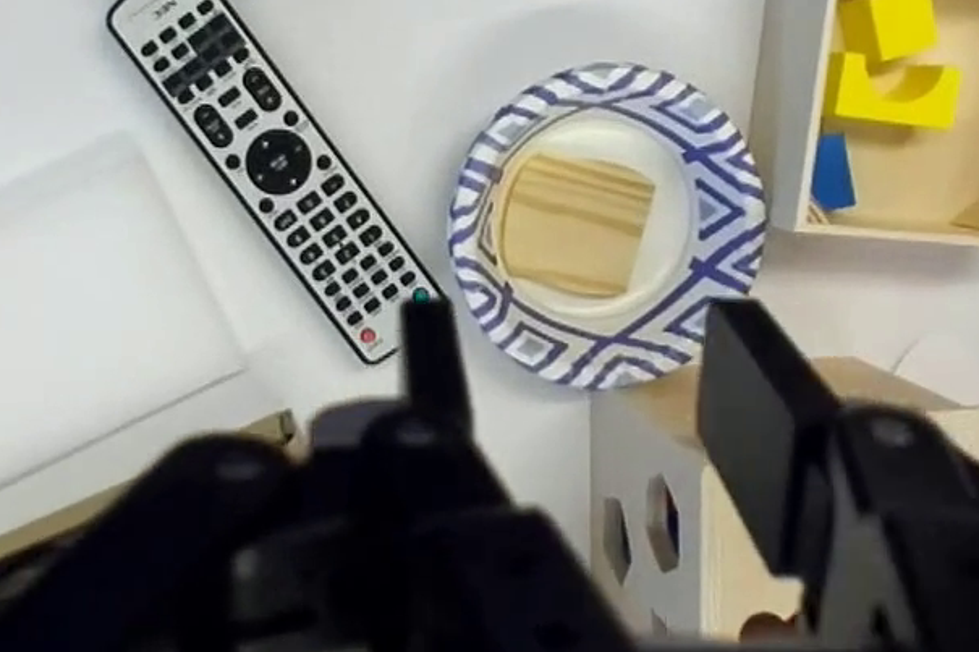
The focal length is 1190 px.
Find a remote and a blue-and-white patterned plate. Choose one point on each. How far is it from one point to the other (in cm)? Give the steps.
Remote: at (193, 47), depth ≈ 53.0 cm
Blue-and-white patterned plate: at (617, 112), depth ≈ 56.7 cm
Offset in the image plane ≈ 19.9 cm
Depth offset = 56.7 − 53.0 = 3.7 cm
Distance = √(offset in the image plane² + depth offset²) = √(19.9² + 3.7²) = 20.2 cm
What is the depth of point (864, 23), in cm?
56.2
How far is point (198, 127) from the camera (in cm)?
53.5
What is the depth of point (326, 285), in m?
0.554
